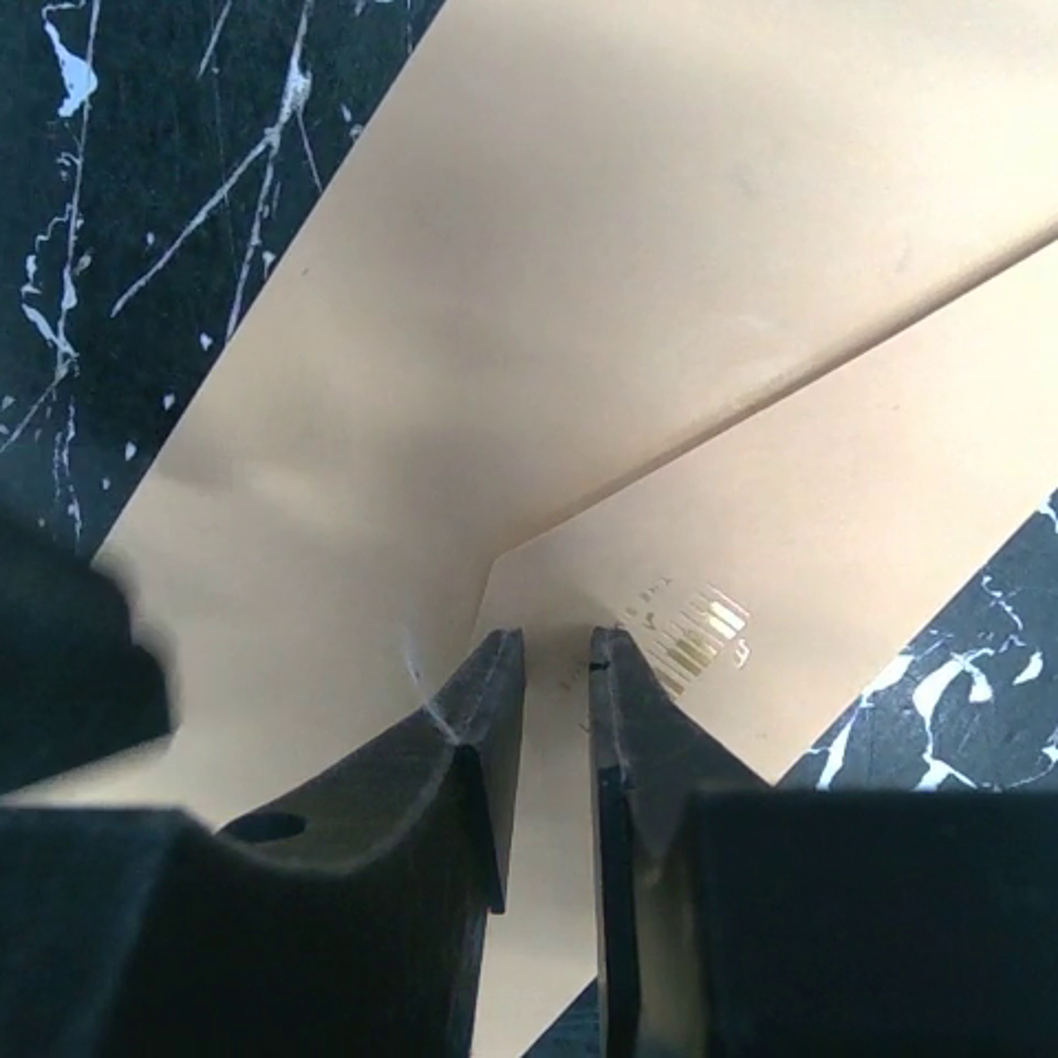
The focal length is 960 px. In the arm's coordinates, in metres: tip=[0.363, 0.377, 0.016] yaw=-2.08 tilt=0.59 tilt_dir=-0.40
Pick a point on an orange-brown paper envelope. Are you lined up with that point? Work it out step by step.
Orange-brown paper envelope: pixel (719, 236)
Going straight down, the gripper lands at: (552, 645)
Offset right in the image ≈ 0.025 m
Offset up in the image ≈ 0.062 m
Image right, in the arm's axes = (cos(yaw), sin(yaw)) = (cos(-2.08), sin(-2.08)) = (-0.487, -0.873)
Image up, in the arm's axes = (-sin(yaw), cos(yaw)) = (0.873, -0.487)
Move = offset right × image right + offset up × image up = 0.025 × (-0.487, -0.873) + 0.062 × (0.873, -0.487) = (0.042, -0.052) m
New position = tip + move = (0.363, 0.377) + (0.042, -0.052) = (0.405, 0.325) m
Distance to move = √(0.042² + (-0.052)²) = 0.067 m
Lined up (within 0.02 m)? 0.067 ≥ 0.02, so no
